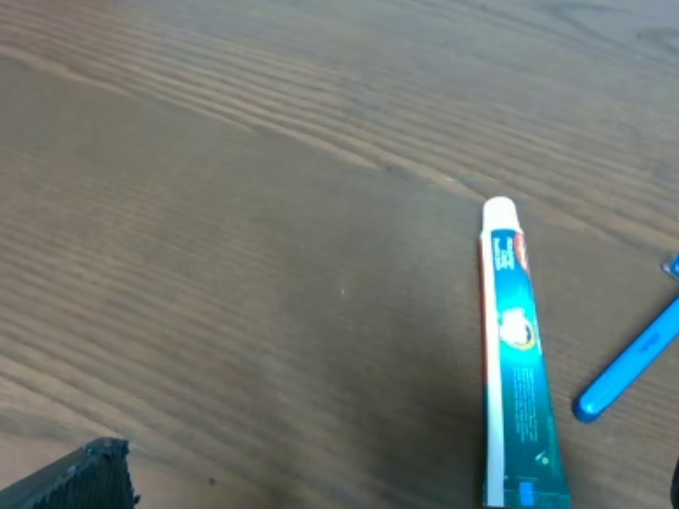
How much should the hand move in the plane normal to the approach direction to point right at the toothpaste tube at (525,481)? 5 cm to the right, 9 cm down
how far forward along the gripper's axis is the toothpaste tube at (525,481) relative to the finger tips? 8 cm
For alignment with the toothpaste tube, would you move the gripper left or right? right
